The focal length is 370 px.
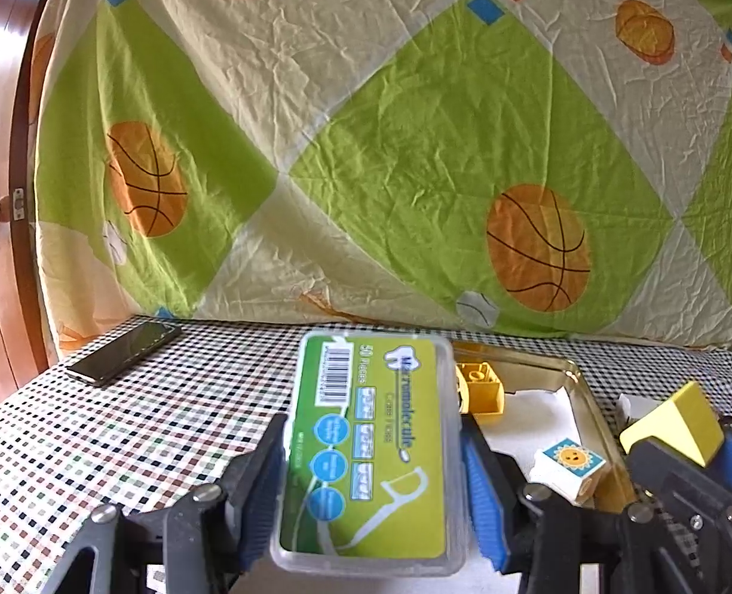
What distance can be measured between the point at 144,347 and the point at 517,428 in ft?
1.345

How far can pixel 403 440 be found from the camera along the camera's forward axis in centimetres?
9.5

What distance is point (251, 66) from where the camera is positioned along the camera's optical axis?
14.21 inches

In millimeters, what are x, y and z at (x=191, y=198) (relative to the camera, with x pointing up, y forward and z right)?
(130, 419, -222)

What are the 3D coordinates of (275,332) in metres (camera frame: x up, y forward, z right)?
(-0.045, 0.465, -0.119)

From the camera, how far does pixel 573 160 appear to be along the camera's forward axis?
37.9 cm

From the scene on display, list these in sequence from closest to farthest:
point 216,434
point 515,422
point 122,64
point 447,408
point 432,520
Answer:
point 432,520 < point 447,408 < point 216,434 < point 515,422 < point 122,64

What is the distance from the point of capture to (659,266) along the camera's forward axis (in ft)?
1.336

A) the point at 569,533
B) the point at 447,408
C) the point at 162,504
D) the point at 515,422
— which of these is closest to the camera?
the point at 569,533

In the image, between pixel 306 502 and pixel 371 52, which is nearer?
pixel 306 502

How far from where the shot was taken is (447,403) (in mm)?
104

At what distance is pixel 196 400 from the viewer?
0.982ft

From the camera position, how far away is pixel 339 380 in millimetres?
109

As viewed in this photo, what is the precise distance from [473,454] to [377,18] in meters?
0.452

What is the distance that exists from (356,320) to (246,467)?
0.405m

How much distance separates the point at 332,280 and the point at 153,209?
0.260m

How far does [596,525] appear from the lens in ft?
0.198

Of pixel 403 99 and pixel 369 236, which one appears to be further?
pixel 369 236

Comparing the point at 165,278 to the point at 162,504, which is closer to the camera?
the point at 162,504

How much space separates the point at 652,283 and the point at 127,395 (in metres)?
0.674

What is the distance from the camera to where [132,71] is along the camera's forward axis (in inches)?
13.92

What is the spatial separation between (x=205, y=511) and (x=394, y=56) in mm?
442

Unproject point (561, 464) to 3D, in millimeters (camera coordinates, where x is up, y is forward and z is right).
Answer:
(-101, 184, 121)
